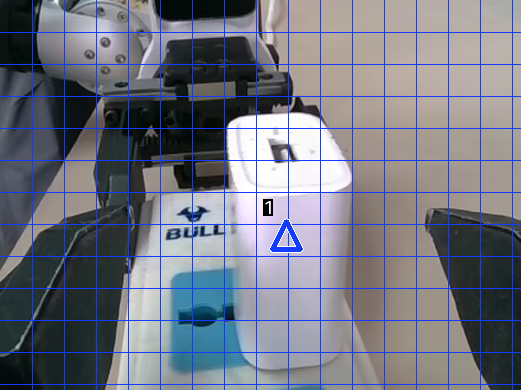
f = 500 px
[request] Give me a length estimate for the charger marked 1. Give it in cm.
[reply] 5.8
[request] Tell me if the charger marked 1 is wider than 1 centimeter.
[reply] yes
